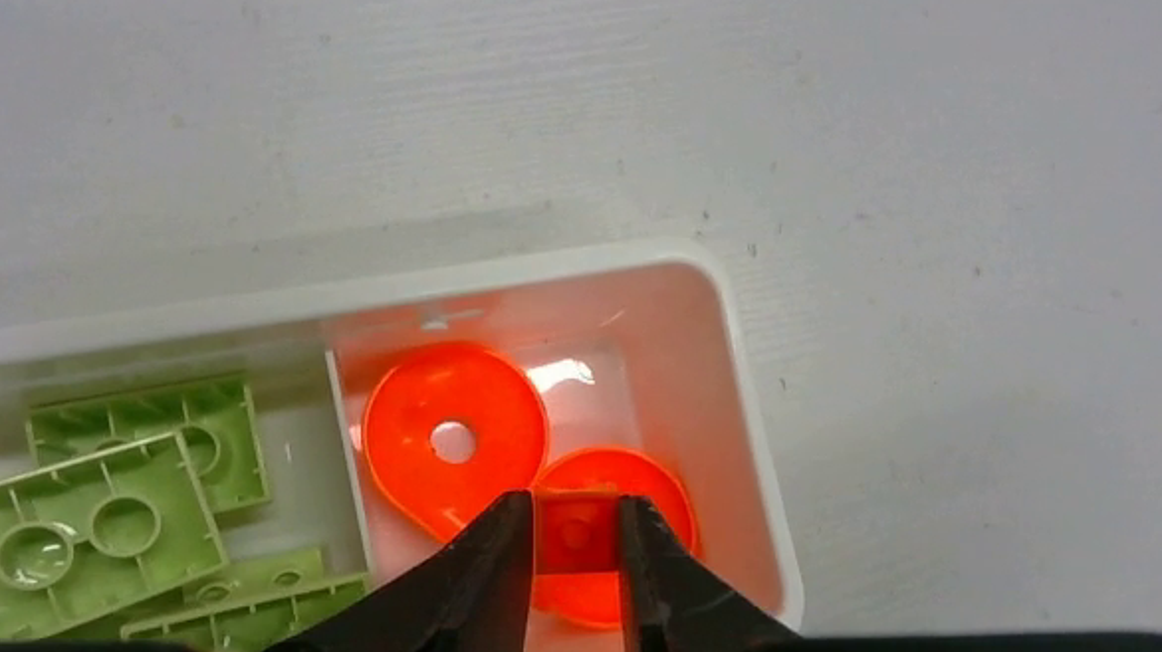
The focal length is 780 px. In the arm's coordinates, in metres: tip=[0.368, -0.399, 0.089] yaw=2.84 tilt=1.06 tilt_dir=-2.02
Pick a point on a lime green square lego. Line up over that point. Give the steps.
Lime green square lego: at (88, 536)
Where the gripper would land: (585, 511)
Offset right in the image ≈ -0.095 m
Offset up in the image ≈ -0.003 m
Image right, in the arm's axes = (cos(yaw), sin(yaw)) = (cos(2.84), sin(2.84)) = (-0.955, 0.297)
Image up, in the arm's axes = (-sin(yaw), cos(yaw)) = (-0.297, -0.955)
Move = offset right · image right + offset up · image up = -0.095 · (-0.955, 0.297) + (-0.003) · (-0.297, -0.955) = (0.092, -0.025) m
Target = tip + move = (0.368, -0.399) + (0.092, -0.025) = (0.460, -0.424) m
Length of the move = √(0.092² + (-0.025)²) = 0.095 m
Lined up before moving (within 0.02 m)? 0.095 ≥ 0.02, so no
